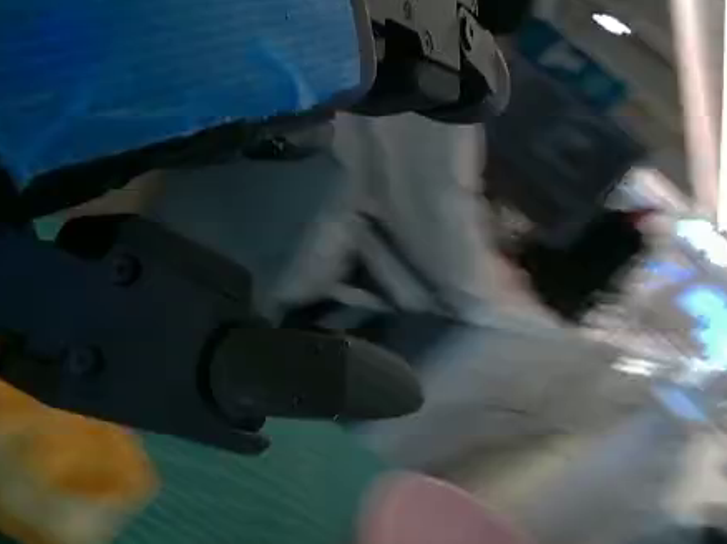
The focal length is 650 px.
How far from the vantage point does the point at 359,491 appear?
20.31 inches

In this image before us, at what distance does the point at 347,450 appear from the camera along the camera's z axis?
55.7cm

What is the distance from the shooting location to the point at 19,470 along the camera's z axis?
0.840ft

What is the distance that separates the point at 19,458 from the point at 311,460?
0.27 metres

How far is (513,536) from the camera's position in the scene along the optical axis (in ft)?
1.28

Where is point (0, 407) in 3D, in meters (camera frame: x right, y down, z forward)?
(-0.147, 0.055, 0.264)

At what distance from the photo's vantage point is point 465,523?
0.38 m

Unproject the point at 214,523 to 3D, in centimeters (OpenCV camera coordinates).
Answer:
(-8.4, 14.2, 36.7)

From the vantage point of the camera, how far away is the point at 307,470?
0.48 meters

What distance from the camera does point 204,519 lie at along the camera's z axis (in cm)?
36.3

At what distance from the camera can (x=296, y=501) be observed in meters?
0.44

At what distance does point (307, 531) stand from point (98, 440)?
0.19 meters
